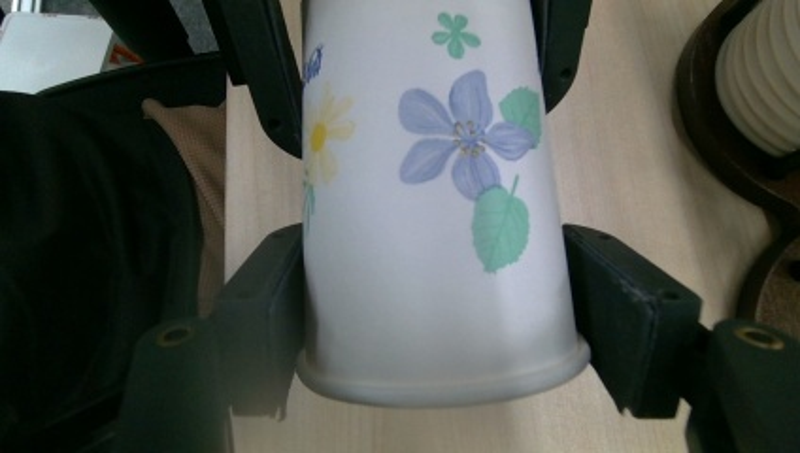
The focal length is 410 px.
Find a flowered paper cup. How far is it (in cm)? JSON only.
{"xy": [442, 325], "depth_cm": 5.9}
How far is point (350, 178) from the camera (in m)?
0.06
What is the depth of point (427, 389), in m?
0.06
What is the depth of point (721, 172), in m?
0.16
